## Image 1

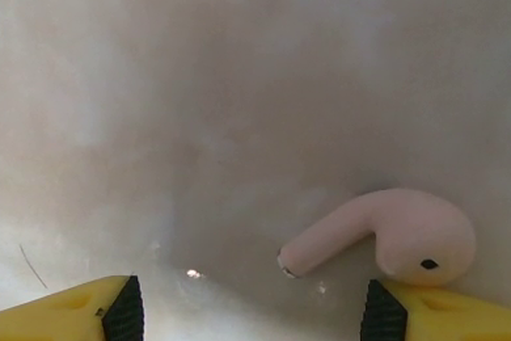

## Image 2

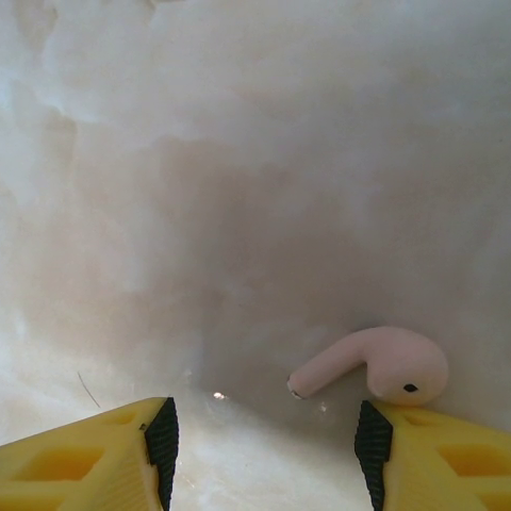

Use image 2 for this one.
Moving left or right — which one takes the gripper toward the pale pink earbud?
right

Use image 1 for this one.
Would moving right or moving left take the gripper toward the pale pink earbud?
right

